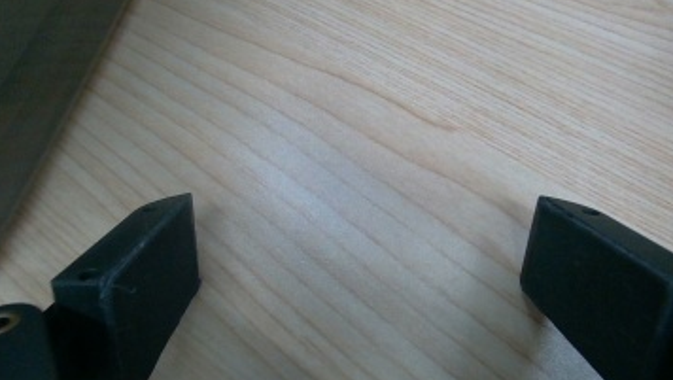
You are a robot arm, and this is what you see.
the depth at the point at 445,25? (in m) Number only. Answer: 0.146
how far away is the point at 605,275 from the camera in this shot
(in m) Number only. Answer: 0.069
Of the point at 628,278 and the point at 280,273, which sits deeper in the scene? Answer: point at 280,273
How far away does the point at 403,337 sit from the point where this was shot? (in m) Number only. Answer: 0.095
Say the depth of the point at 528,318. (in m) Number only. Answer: 0.098
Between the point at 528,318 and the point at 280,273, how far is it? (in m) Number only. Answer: 0.060
